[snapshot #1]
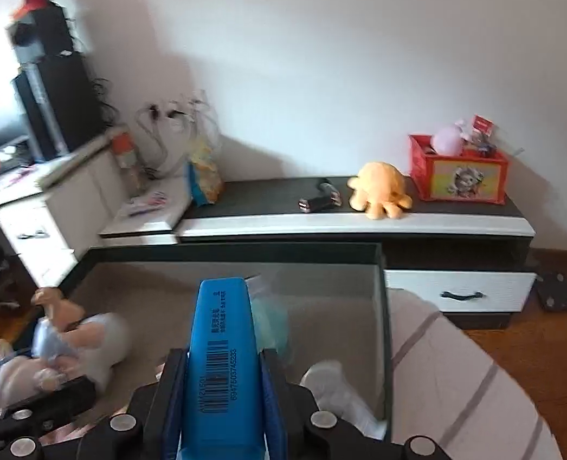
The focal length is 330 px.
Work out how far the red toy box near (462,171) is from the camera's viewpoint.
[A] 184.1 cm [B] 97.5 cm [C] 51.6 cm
B

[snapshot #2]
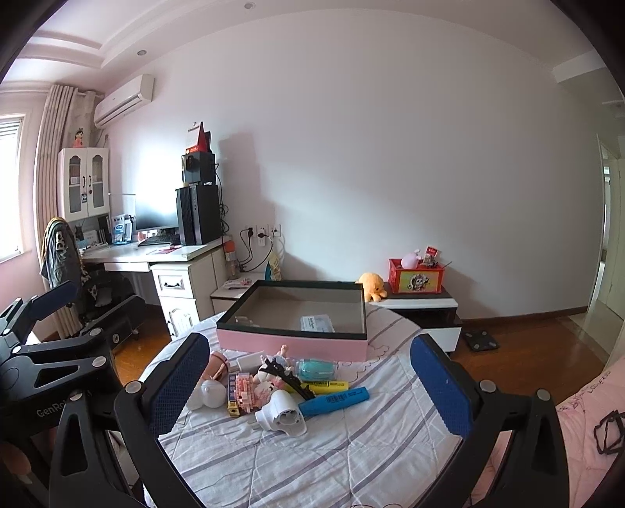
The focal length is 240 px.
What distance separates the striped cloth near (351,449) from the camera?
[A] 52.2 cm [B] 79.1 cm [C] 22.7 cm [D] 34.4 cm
C

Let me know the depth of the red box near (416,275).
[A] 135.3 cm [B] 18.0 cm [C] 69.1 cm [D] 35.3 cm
A

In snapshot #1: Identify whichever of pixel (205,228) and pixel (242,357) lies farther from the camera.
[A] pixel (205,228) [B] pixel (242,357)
A

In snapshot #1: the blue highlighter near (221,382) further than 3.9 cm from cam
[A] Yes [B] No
A

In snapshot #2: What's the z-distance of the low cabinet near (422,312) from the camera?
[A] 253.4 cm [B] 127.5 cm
B

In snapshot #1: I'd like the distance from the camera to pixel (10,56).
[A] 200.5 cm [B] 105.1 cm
B

